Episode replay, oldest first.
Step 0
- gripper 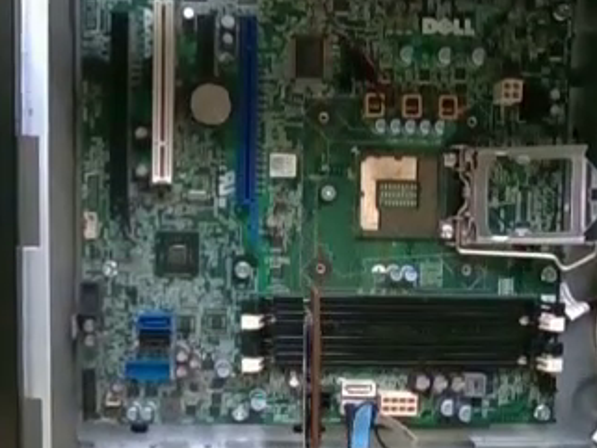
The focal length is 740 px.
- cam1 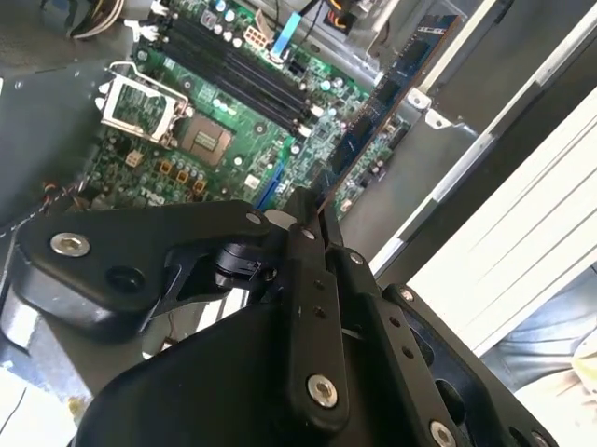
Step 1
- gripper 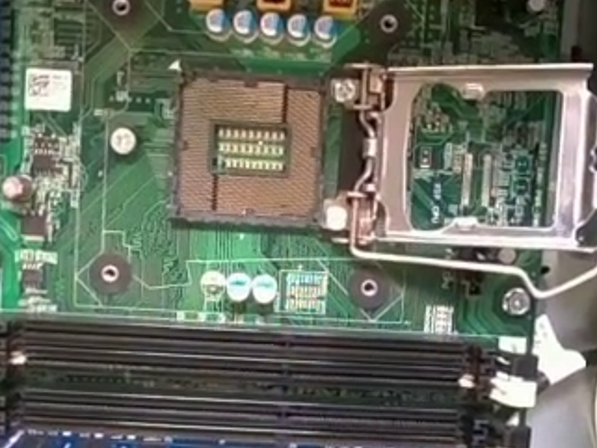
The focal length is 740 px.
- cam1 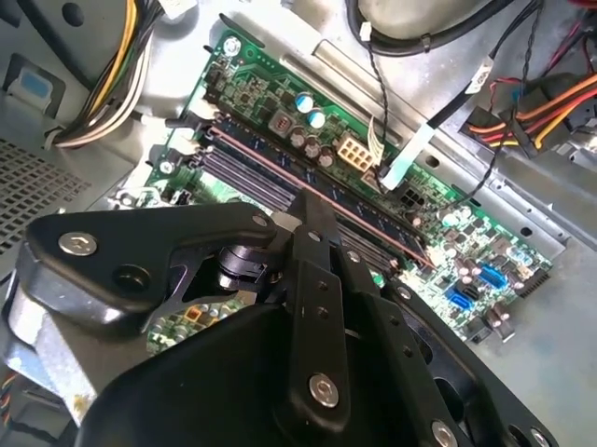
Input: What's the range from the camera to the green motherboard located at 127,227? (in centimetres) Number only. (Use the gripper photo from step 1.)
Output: 20.9
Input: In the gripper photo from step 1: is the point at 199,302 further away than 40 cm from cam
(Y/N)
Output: N
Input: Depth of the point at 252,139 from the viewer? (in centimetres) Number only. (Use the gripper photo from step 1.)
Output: 21.0
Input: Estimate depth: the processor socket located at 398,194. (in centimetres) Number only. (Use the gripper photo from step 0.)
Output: 37.5
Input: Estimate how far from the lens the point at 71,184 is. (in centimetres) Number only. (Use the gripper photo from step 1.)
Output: 20.7
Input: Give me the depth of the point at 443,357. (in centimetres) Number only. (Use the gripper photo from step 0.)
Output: 37.4
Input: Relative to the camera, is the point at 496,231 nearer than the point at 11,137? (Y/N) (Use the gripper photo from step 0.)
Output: N
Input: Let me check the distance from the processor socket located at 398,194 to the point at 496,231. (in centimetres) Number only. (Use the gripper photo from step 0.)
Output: 5.3
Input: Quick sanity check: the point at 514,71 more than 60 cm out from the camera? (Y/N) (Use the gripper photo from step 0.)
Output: N
